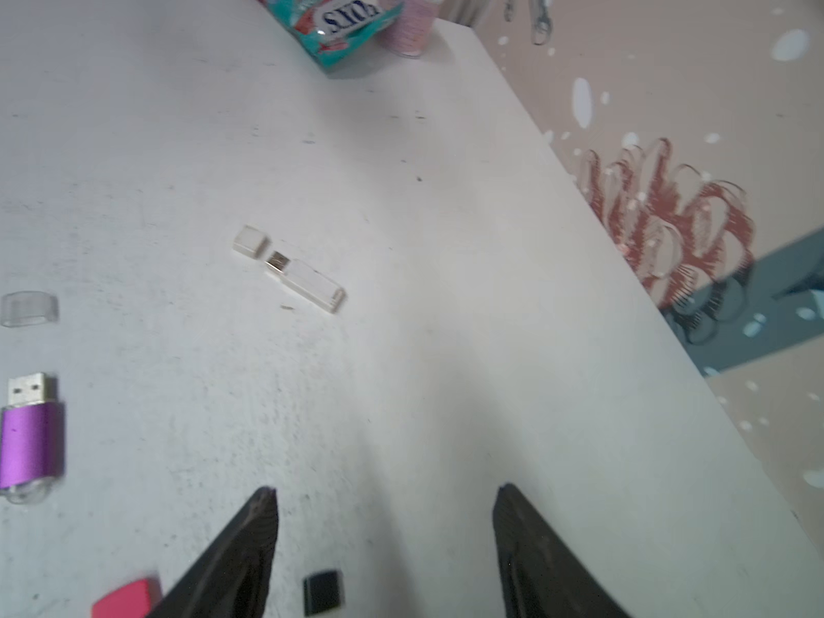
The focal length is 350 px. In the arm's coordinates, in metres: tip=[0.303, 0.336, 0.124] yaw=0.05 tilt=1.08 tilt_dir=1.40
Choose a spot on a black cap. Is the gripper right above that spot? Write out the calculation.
Black cap: at (322, 591)
Going straight down, the gripper lands at: (308, 522)
Error right in the picture ≈ 0.011 m
Error up in the picture ≈ -0.027 m
Picture right, in the arm's axes = (cos(yaw), sin(yaw)) = (cos(0.05), sin(0.05)) = (0.999, 0.050)
Picture up, in the arm's axes = (-sin(yaw), cos(yaw)) = (-0.050, 0.999)
Move = error right × picture right + error up × picture up = 0.011 × (0.999, 0.050) + (-0.027) × (-0.050, 0.999) = (0.012, -0.026) m
New position = tip + move = (0.303, 0.336) + (0.012, -0.026) = (0.315, 0.310) m
Distance to move = √(0.012² + (-0.026)²) = 0.029 m
Lined up (within 0.02 m)? 0.029 ≥ 0.02, so no
